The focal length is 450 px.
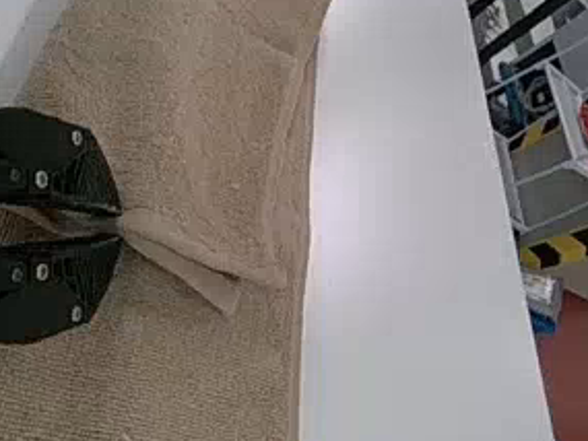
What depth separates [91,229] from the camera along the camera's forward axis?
0.638 feet

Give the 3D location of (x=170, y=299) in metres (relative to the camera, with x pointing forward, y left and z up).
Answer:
(0.224, 0.063, -0.040)

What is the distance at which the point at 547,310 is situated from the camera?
1.90 meters

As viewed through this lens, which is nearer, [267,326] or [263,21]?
[267,326]

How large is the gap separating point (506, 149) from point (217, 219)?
2412mm

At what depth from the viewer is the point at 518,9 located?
3493 millimetres

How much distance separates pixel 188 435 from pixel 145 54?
0.20 meters

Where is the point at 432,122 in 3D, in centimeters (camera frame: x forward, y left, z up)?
(46.8, -14.1, 10.1)

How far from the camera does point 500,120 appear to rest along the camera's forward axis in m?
2.59

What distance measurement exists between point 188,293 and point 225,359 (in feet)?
0.13

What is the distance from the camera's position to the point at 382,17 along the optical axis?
1.628ft

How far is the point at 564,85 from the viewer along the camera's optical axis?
6.544 feet

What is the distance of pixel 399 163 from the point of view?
0.41 meters

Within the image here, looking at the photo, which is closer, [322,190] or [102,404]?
[102,404]

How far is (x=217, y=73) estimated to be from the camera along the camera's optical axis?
11.25 inches

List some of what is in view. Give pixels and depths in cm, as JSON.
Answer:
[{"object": "towel", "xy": [186, 110], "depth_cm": 25.5}]

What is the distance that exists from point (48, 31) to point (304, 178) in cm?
17.9
